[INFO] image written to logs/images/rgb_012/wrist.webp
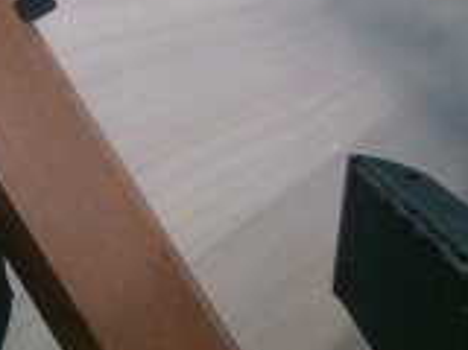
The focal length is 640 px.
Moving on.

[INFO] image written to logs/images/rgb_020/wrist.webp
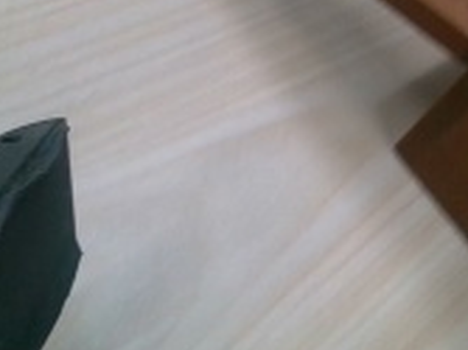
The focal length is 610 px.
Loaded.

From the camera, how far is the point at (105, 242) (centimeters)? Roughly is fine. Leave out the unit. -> 15
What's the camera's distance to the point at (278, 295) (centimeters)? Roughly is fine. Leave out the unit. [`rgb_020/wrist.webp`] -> 16
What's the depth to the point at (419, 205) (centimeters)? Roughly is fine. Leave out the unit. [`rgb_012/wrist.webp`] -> 8
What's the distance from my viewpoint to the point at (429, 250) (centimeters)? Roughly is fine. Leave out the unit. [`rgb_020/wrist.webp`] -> 17
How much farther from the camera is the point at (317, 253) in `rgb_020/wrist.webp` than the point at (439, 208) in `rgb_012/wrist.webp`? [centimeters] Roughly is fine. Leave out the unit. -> 8
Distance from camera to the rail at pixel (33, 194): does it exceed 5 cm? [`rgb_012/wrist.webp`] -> yes
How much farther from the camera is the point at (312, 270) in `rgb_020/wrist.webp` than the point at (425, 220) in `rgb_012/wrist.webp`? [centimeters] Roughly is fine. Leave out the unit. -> 8
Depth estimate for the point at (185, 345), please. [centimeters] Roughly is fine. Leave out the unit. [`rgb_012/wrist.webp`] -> 9
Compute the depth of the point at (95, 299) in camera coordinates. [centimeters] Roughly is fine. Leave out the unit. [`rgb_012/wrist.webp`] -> 8
